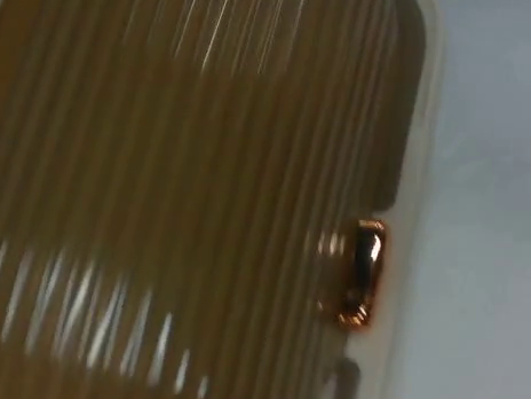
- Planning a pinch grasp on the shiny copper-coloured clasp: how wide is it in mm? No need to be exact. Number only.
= 14
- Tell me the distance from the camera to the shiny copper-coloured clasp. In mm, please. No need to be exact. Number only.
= 283
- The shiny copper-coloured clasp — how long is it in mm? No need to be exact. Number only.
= 45
